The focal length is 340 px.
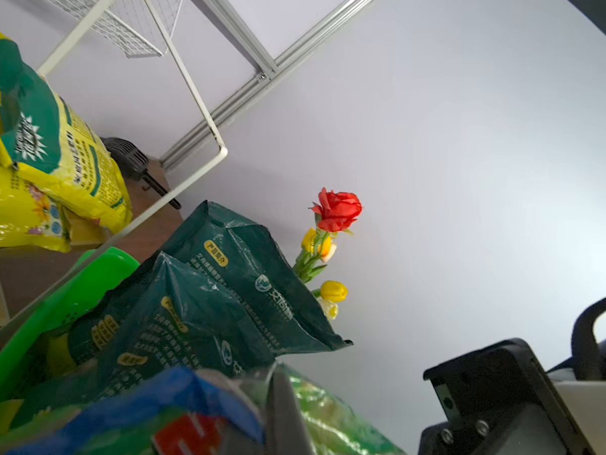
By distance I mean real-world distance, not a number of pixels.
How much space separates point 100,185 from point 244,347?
6.88 inches

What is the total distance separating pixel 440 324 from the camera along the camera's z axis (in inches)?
30.05

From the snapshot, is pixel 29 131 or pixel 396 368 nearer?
pixel 29 131

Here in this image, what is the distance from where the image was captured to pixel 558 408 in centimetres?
17.6

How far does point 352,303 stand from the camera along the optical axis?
807 mm

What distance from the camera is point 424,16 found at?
2.592 ft

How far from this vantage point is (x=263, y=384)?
91 millimetres

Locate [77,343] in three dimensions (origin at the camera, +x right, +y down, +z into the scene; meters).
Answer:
(-0.244, 0.117, 0.347)

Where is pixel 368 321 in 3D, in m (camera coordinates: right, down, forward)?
(0.136, 0.190, 0.798)

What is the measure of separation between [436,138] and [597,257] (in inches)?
13.41

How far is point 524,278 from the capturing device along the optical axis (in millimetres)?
732

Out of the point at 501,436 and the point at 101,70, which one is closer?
the point at 501,436

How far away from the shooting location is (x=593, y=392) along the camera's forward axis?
0.194 meters

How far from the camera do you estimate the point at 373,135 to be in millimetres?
809

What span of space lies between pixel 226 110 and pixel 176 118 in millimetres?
137

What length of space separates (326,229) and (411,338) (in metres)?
0.347

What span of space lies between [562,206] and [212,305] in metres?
0.719

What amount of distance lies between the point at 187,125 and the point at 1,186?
74.5cm

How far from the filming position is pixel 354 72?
826mm

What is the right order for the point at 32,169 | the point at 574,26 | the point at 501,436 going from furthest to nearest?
1. the point at 574,26
2. the point at 32,169
3. the point at 501,436

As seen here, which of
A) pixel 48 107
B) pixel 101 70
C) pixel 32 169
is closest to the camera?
pixel 32 169

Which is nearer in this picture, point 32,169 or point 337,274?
point 32,169

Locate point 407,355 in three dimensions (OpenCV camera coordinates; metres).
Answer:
(0.209, 0.245, 0.774)
